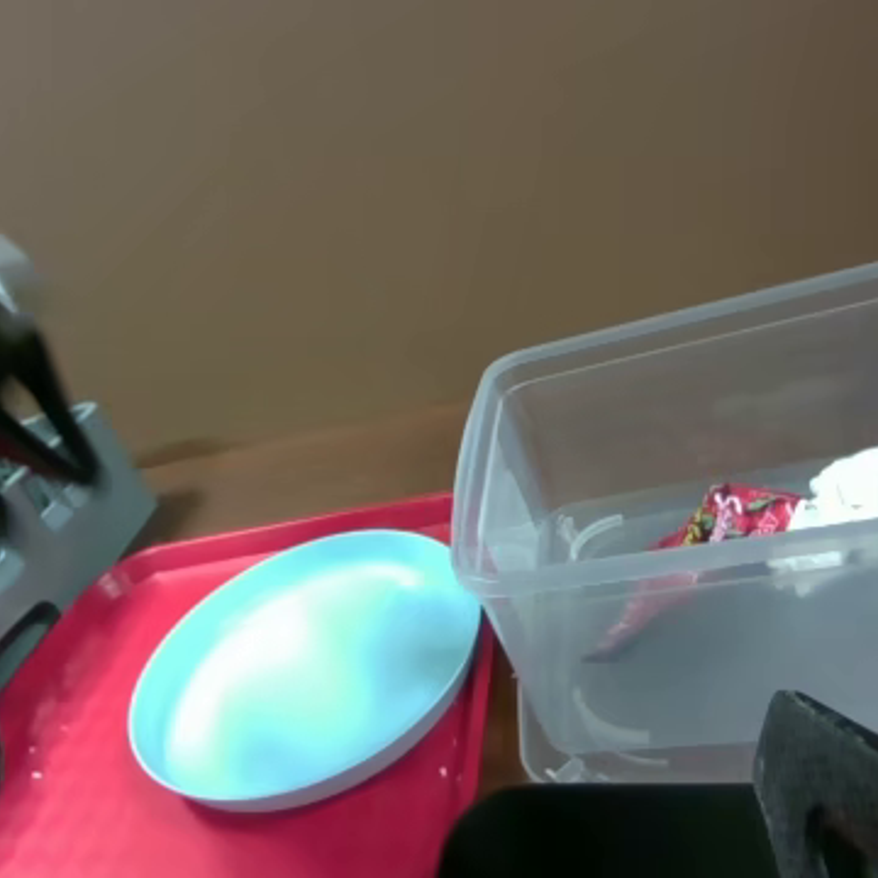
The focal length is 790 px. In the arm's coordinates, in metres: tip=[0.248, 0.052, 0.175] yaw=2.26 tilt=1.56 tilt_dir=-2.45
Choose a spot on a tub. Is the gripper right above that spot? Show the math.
Tub: at (584, 637)
Spot straight below the gripper: below the image
Offset right in the image ≈ 0.032 m
Offset up in the image ≈ 0.141 m
Image right, in the arm's axes = (cos(yaw), sin(yaw)) = (cos(2.26), sin(2.26)) = (-0.636, 0.772)
Image up, in the arm's axes = (-sin(yaw), cos(yaw)) = (-0.772, -0.636)
Move = offset right × image right + offset up × image up = 0.032 × (-0.636, 0.772) + 0.141 × (-0.772, -0.636) = (-0.129, -0.065) m
New position = tip + move = (0.248, 0.052) + (-0.129, -0.065) = (0.119, -0.013) m
Length of the move = √((-0.129)² + (-0.065)²) = 0.144 m
Lined up (within 0.02 m)? 0.144 ≥ 0.02, so no
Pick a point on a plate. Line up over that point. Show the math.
Plate: at (313, 659)
Spot straight below the gripper: below the image
Offset right in the image ≈ -0.099 m
Offset up in the image ≈ 0.248 m
Image right, in the arm's axes = (cos(yaw), sin(yaw)) = (cos(2.26), sin(2.26)) = (-0.636, 0.772)
Image up, in the arm's axes = (-sin(yaw), cos(yaw)) = (-0.772, -0.636)
Move = offset right × image right + offset up × image up = -0.099 × (-0.636, 0.772) + 0.248 × (-0.772, -0.636) = (-0.128, -0.234) m
New position = tip + move = (0.248, 0.052) + (-0.128, -0.234) = (0.120, -0.182) m
Length of the move = √((-0.128)² + (-0.234)²) = 0.267 m
Lined up before the move (within 0.02 m)? 0.267 ≥ 0.02, so no
